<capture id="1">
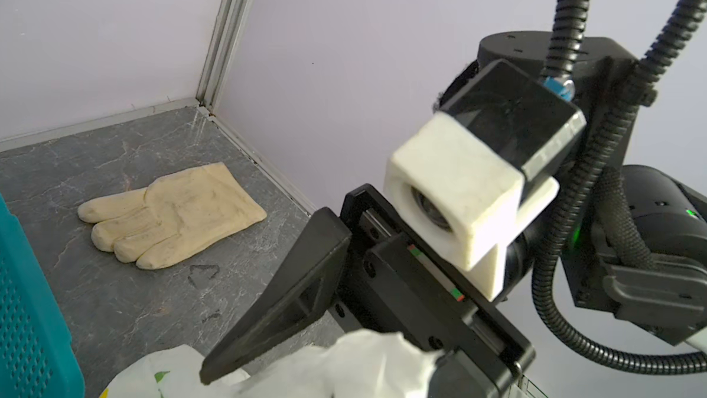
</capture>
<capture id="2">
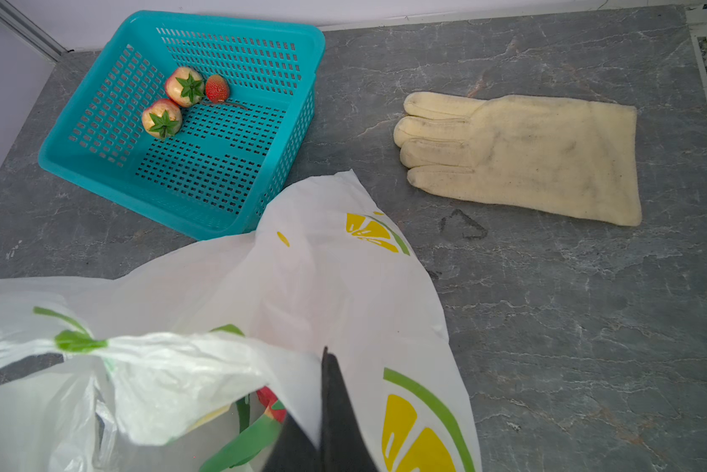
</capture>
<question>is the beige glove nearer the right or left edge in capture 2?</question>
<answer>Right</answer>
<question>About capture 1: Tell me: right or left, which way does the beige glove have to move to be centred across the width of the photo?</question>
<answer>Right</answer>
